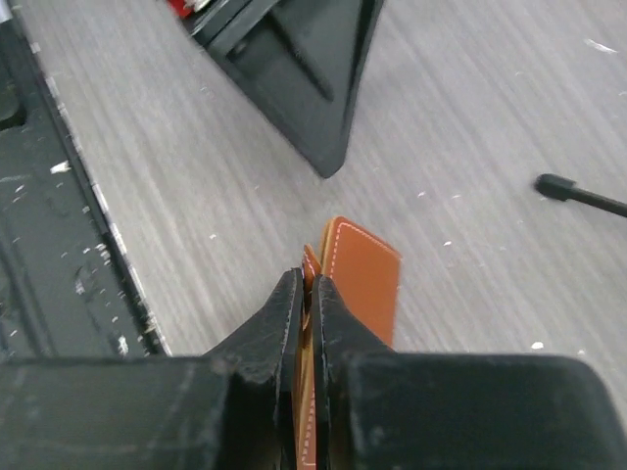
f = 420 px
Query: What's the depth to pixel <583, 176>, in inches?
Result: 11.4 in
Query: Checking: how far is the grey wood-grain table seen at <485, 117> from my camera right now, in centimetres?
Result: 29.0 cm
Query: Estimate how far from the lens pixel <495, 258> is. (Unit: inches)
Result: 10.4 in
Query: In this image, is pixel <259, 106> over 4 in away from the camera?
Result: Yes
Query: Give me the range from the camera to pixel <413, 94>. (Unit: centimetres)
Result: 28.6 cm
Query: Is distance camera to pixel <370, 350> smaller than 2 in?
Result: No
